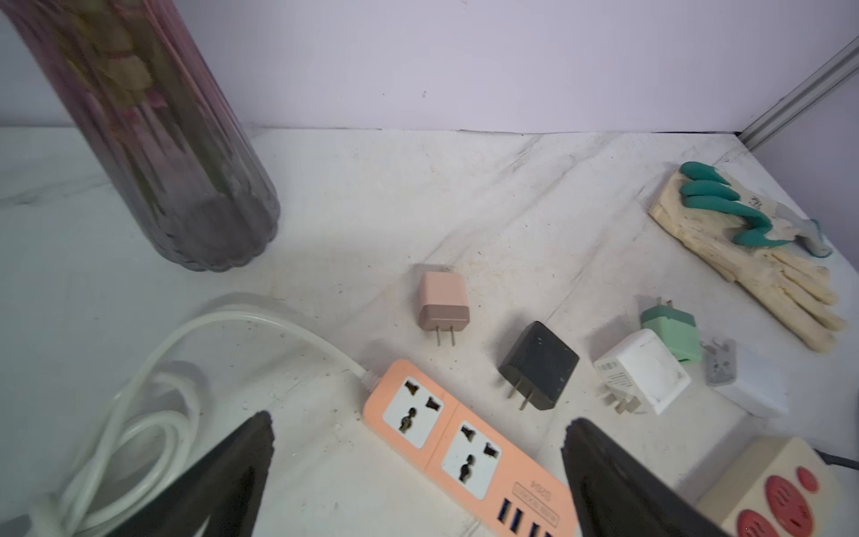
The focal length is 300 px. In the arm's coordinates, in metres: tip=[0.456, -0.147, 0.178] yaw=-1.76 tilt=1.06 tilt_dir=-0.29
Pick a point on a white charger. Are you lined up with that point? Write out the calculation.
White charger: pixel (641, 372)
Spot straight below the gripper: (386, 461)
Error right in the image ~ 0.213 m
Error up in the image ~ 0.060 m
Image right, in the arm's axes = (cos(yaw), sin(yaw)) = (cos(-1.76), sin(-1.76)) = (-0.188, -0.982)
Image up, in the arm's axes = (-sin(yaw), cos(yaw)) = (0.982, -0.188)
Move = error right * image right + error up * image up = 0.213 * (-0.188, -0.982) + 0.060 * (0.982, -0.188) = (0.019, -0.220) m
Target = tip + move = (0.456, -0.147) + (0.019, -0.220) = (0.475, -0.367) m
Length of the move = sqrt(0.019**2 + (-0.220)**2) = 0.221 m
Lined up (within 0.02 m)? 0.221 >= 0.02, so no
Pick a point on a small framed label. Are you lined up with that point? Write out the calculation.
Small framed label: pixel (532, 498)
Spot straight below the gripper: (386, 461)
Error right in the image ~ 0.100 m
Error up in the image ~ -0.022 m
Image right, in the arm's axes = (cos(yaw), sin(yaw)) = (cos(-1.76), sin(-1.76)) = (-0.188, -0.982)
Image up, in the arm's axes = (-sin(yaw), cos(yaw)) = (0.982, -0.188)
Move = error right * image right + error up * image up = 0.100 * (-0.188, -0.982) + (-0.022) * (0.982, -0.188) = (-0.040, -0.094) m
Target = tip + move = (0.456, -0.147) + (-0.040, -0.094) = (0.416, -0.241) m
Length of the move = sqrt((-0.040)**2 + (-0.094)**2) = 0.102 m
Lined up (within 0.02 m)? 0.102 >= 0.02, so no
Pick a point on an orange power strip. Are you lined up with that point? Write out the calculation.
Orange power strip: pixel (446, 446)
Spot straight below the gripper: (386, 461)
Error right in the image ~ 0.039 m
Error up in the image ~ 0.008 m
Image right, in the arm's axes = (cos(yaw), sin(yaw)) = (cos(-1.76), sin(-1.76)) = (-0.188, -0.982)
Image up, in the arm's axes = (-sin(yaw), cos(yaw)) = (0.982, -0.188)
Move = error right * image right + error up * image up = 0.039 * (-0.188, -0.982) + 0.008 * (0.982, -0.188) = (0.001, -0.040) m
Target = tip + move = (0.456, -0.147) + (0.001, -0.040) = (0.457, -0.187) m
Length of the move = sqrt(0.001**2 + (-0.040)**2) = 0.040 m
Lined up (within 0.02 m)? 0.040 >= 0.02, so no
